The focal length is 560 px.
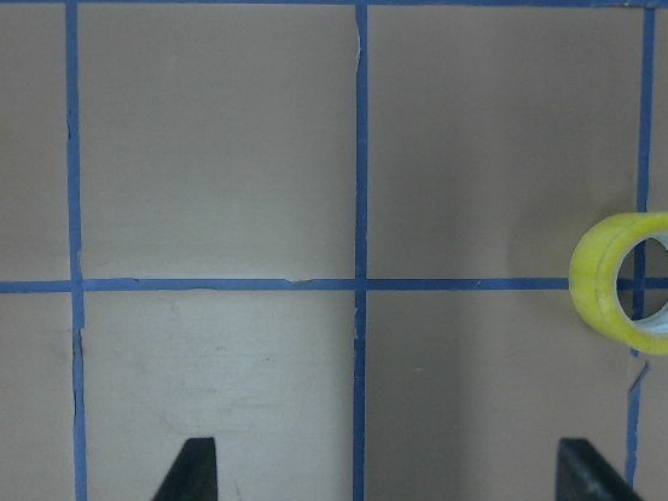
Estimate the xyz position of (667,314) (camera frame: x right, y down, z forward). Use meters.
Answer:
(0.285, 0.055, 0.476)

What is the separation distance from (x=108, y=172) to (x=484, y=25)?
0.340m

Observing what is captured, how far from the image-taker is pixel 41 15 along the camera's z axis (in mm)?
464

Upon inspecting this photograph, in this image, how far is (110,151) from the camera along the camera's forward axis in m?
0.472

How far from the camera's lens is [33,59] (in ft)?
1.530

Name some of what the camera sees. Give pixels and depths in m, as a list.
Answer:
- roll [648, 284]: 0.489 m

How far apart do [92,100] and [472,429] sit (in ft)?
1.411

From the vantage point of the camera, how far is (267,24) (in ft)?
1.532

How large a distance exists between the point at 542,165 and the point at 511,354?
16.5 cm

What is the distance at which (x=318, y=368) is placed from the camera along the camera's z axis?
0.486 meters

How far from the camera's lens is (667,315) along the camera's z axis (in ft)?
1.555

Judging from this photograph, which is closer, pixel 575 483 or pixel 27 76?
pixel 575 483

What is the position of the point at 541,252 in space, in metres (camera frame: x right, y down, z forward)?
(0.180, 0.002, 0.484)

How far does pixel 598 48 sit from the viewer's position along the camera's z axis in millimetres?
472

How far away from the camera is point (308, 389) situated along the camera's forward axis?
487mm

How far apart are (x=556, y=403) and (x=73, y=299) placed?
429mm

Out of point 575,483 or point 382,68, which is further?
point 382,68
